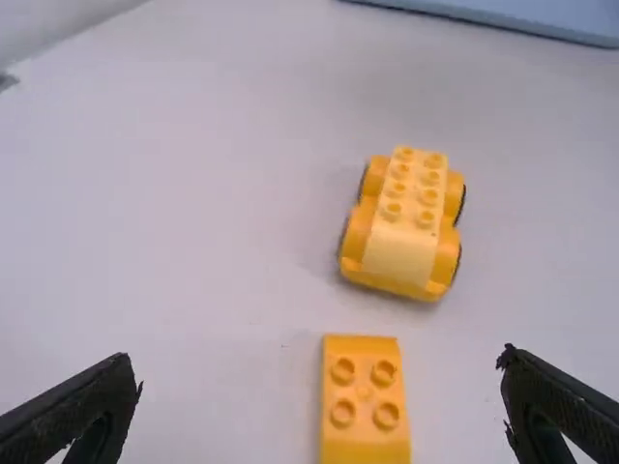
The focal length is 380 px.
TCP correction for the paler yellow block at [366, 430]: Right: 2 cm, then down: 5 cm
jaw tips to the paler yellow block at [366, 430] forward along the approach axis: 2 cm
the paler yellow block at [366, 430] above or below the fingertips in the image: Below
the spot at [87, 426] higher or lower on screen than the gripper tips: Lower
